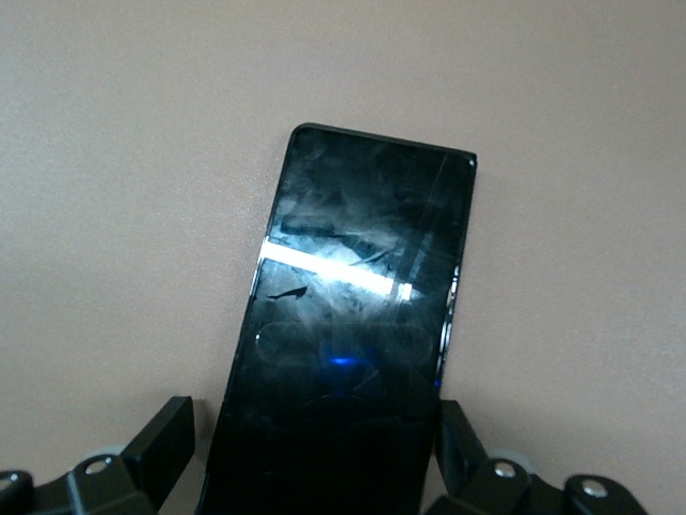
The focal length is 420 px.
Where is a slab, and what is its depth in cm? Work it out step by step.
Position in the image: (354, 343)
Edges: (245, 314), (444, 357)
Span in pixels = sqrt((444 - 245)^2 + (357 - 314)^2) = 204 px
True span: about 7.0 cm
Depth = focal length * true span / span in pixels = 420 * 7.0 / 204 = 14.4 cm
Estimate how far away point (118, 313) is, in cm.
15.8
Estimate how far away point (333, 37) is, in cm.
17.8
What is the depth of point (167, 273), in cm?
16.1
